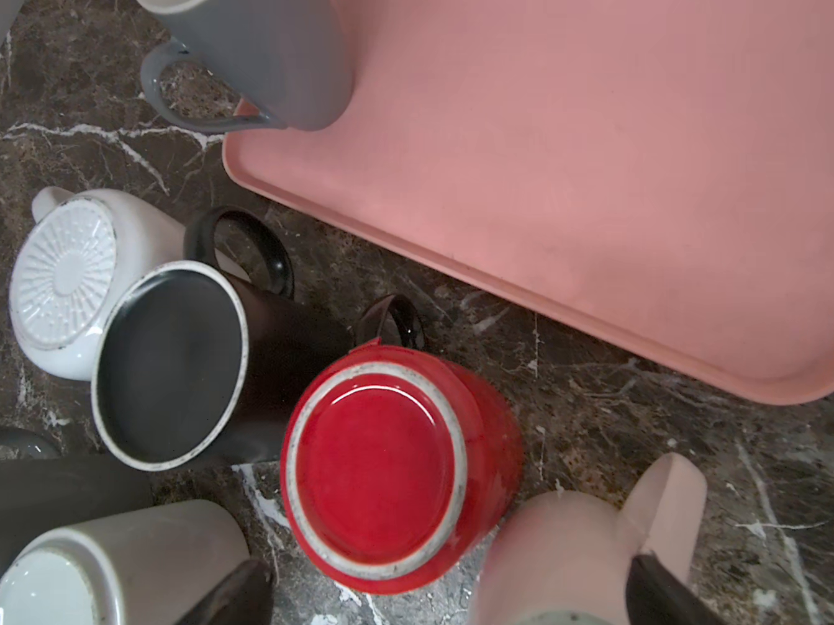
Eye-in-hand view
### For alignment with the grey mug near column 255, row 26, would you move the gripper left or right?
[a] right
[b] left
[b]

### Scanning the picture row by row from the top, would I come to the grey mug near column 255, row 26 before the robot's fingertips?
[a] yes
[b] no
[a]

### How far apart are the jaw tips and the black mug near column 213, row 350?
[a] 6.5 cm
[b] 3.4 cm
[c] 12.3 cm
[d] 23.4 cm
[c]

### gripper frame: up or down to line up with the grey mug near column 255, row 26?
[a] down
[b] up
[b]

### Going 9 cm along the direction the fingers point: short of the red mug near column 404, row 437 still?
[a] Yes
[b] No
[b]

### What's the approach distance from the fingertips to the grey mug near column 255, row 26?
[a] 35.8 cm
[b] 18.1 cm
[b]

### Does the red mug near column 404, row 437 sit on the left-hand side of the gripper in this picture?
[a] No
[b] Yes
[b]

